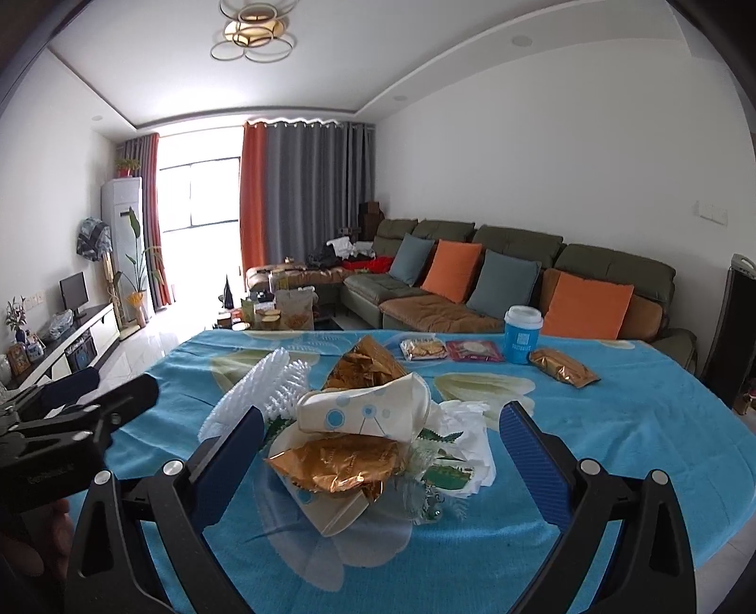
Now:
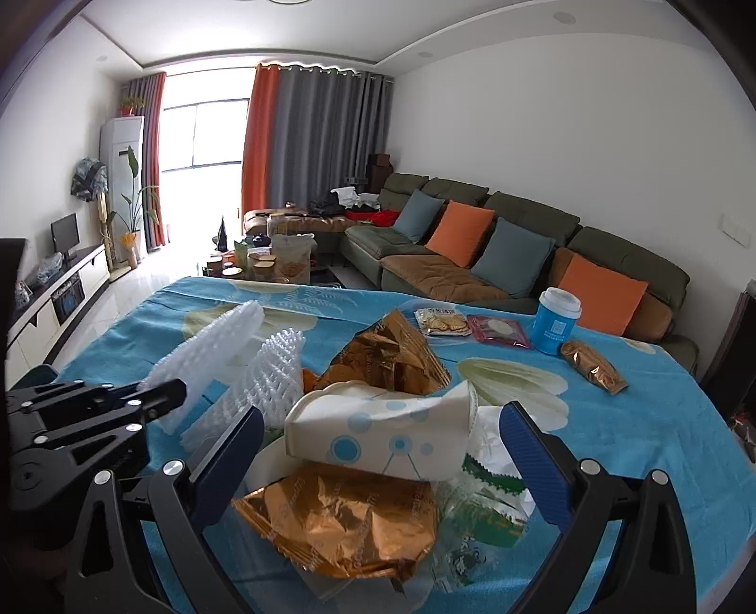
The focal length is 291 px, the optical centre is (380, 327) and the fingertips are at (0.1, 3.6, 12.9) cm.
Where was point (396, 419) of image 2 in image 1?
[365, 395]
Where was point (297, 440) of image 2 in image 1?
[305, 418]
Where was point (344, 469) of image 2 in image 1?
[337, 436]
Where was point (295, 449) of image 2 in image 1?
[303, 424]
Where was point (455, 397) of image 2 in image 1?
[402, 379]
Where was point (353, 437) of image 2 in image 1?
[339, 409]
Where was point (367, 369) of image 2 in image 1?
[355, 381]
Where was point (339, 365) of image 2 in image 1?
[333, 379]
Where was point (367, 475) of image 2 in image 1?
[351, 439]
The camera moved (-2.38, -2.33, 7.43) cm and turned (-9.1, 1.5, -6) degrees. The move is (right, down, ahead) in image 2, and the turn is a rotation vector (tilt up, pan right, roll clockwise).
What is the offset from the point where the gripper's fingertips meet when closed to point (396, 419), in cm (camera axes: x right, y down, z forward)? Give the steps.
Same point in image 1: (365, 395)
Lens distortion: small
With the camera's turn undone = (365, 395) rotated by (9.1, -1.5, 6) degrees = (353, 346)
Parallax in y = 346 − 419 = -73 px
Pixels from centre = 346 − 327 = 19 px
Depth = (focal length × move down − pixels from centre × move ahead) ÷ parallax = (291 × (-2.33) − 19 × 7.43) ÷ (-73) = (-678.03 − 141.17) ÷ (-73) = -819.2 ÷ (-73) = 11.2 cm
Right of the camera = (x − centre x) × depth ÷ focal length = (396 − 380) × 11.2 ÷ 291 = 0.6 cm
Down from the camera = (y − centre y) × depth ÷ focal length = (419 − 327) × 11.2 ÷ 291 = 3.5 cm
Offset = (right, down, depth) − fingertips = (0.6, 3.5, 11.2) − (0.1, 3.6, 12.9) = (0.5, -0.1, -1.7) cm
Between the fingers? yes
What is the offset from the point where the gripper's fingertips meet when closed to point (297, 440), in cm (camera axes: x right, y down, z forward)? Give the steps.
Same point in image 1: (305, 418)
Lens distortion: small
With the camera's turn undone = (305, 418) rotated by (9.1, -1.5, 6) degrees = (293, 361)
Parallax in y = 361 − 440 = -79 px
Pixels from centre = 361 − 327 = 34 px
Depth = (focal length × move down − pixels from centre × move ahead) ÷ parallax = (291 × (-2.33) − 34 × 7.43) ÷ (-79) = (-678.03 − 252.62) ÷ (-79) = -930.65 ÷ (-79) = 11.8 cm
Right of the camera ≈ -3.6 cm
Down from the camera ≈ 5.0 cm
Offset = (right, down, depth) − fingertips = (-3.6, 5.0, 11.8) − (0.1, 3.6, 12.9) = (-3.7, 1.4, -1.1) cm
Between the fingers? maybe
